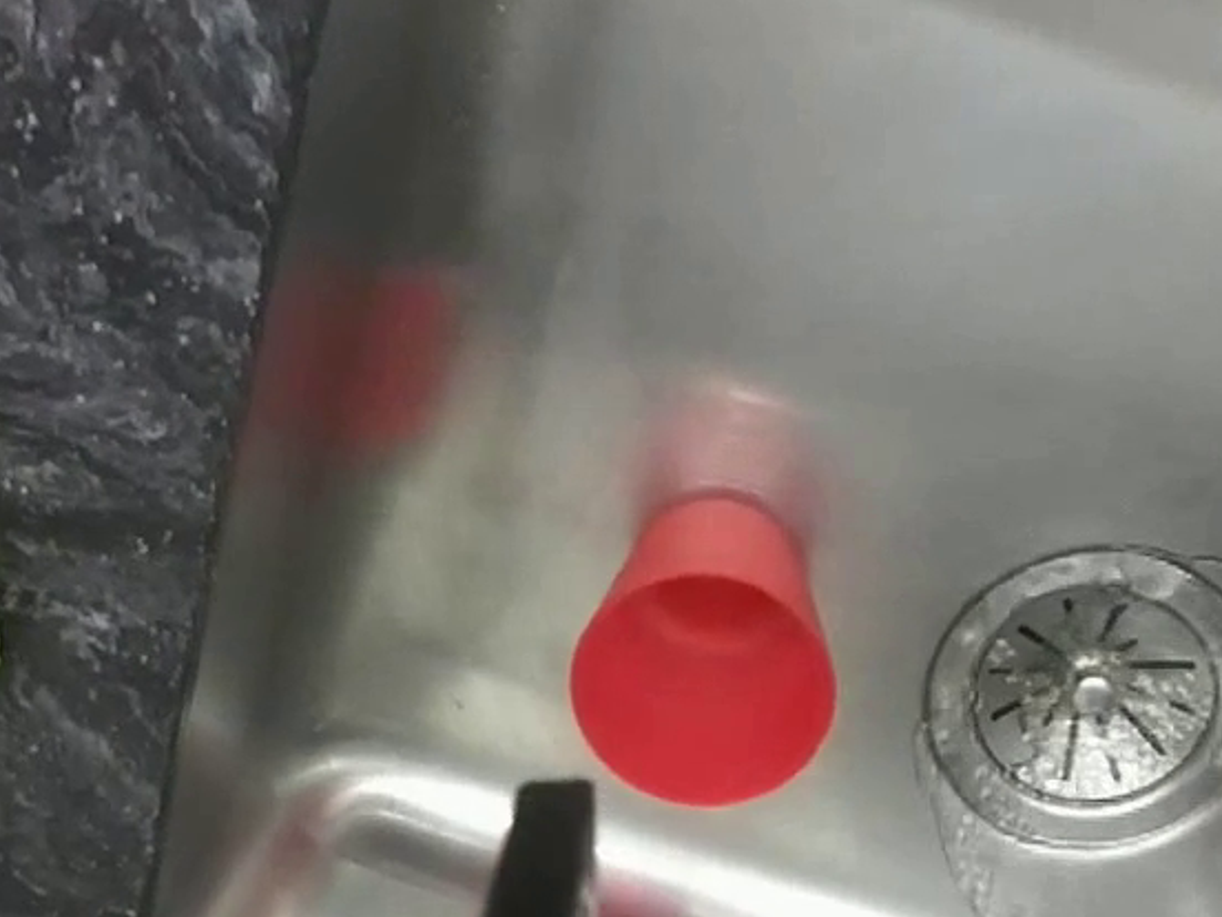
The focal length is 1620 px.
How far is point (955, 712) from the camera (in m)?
0.570
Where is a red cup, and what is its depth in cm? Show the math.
Location: (705, 674)
Edge pixels: (606, 594), (828, 724)
Size in pixels = sqrt((828 - 606)^2 + (724 - 594)^2) = 257 px
Actual size: about 7.4 cm
Depth = focal length * actual size / size in pixels = 1620 * 7.4 / 257 = 46.6 cm
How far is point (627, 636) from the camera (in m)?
0.466
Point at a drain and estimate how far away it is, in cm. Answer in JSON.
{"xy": [1096, 678], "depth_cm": 56.8}
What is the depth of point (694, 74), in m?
0.473
